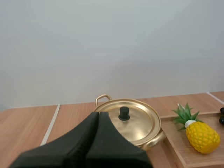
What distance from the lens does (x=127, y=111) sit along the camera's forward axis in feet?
1.040

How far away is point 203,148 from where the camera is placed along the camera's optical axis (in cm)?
29.0

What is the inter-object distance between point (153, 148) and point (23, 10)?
513 mm

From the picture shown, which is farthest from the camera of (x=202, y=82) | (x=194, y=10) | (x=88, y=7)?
(x=202, y=82)

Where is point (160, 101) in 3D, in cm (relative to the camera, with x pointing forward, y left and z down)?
(53.3, -18.2, 6.9)

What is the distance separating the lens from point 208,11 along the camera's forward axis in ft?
1.434

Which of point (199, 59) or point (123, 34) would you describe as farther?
point (199, 59)

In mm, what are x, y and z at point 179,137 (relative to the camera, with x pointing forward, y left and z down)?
(355, -171, 143)

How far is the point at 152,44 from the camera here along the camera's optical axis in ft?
1.526

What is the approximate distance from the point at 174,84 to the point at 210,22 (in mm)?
244

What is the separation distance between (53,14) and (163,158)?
48.0 centimetres

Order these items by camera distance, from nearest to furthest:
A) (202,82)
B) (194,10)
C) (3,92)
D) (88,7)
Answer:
(88,7) → (194,10) → (3,92) → (202,82)

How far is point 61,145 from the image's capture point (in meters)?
0.062

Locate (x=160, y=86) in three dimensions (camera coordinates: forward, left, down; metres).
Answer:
(0.547, -0.186, 0.013)

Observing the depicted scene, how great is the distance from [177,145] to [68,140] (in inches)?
13.56

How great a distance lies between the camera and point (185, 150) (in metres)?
0.320

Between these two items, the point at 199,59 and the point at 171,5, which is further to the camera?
the point at 199,59

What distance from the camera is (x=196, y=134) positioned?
0.301 m

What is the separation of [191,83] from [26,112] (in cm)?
64.9

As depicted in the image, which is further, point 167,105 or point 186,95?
point 186,95

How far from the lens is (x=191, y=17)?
44.0 centimetres

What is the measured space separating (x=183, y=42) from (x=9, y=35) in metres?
0.562

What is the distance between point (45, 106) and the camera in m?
0.518
